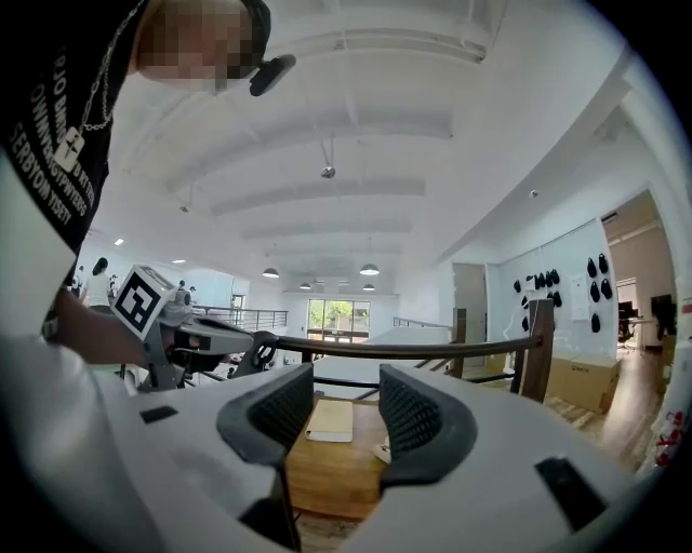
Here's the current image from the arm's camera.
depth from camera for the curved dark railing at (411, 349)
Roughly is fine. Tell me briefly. 0.8m from the camera.
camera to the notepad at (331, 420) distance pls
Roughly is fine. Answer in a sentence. I'd estimate 0.5m.
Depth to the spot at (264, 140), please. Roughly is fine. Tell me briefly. 1.9m, roughly.
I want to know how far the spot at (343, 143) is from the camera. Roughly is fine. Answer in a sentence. It's 2.1m away.
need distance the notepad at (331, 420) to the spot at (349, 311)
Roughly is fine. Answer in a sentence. That's roughly 5.8m.
